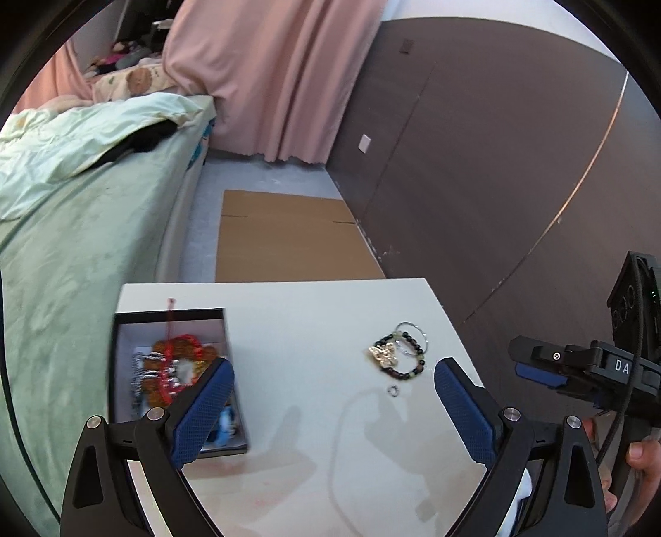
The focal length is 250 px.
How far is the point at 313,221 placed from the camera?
120.0 cm

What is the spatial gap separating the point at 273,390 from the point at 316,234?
97.5 centimetres

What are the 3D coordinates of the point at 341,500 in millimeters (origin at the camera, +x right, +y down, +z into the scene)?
(8, 189, 166)

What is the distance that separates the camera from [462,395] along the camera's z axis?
78mm

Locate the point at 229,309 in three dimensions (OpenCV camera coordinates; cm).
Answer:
(-11.4, 2.4, 26.4)

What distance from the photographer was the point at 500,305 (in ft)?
1.924

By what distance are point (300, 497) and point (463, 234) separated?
770 millimetres

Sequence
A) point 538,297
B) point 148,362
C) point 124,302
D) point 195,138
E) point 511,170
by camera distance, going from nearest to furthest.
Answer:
point 148,362
point 124,302
point 538,297
point 511,170
point 195,138

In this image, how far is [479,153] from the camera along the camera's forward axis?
60.0cm

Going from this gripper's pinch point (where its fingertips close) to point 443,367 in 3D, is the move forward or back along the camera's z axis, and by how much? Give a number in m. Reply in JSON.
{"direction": "back", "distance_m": 0.035}

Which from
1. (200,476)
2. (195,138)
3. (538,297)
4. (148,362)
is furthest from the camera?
(195,138)

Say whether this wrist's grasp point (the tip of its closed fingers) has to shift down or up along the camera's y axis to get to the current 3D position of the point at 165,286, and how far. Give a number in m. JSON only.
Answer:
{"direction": "up", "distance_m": 0.035}

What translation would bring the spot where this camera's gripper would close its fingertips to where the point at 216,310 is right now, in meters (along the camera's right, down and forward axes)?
(-0.095, -0.015, 0.063)

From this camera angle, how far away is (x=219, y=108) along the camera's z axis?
1076 mm

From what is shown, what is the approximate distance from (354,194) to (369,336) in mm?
1165

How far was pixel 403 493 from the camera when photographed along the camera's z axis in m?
0.180

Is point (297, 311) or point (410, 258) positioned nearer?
point (297, 311)

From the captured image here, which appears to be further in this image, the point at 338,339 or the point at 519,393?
the point at 519,393

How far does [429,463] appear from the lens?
0.682 feet

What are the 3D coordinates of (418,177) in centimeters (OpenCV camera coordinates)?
(32.7, -41.5, 86.2)

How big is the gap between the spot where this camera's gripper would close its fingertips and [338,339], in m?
0.155

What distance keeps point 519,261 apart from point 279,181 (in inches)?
50.75

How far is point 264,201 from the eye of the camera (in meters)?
1.198

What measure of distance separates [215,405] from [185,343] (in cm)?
14.1

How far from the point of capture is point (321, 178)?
1.561 meters

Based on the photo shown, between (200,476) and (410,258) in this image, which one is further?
(410,258)

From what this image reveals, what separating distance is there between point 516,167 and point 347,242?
2.624 ft
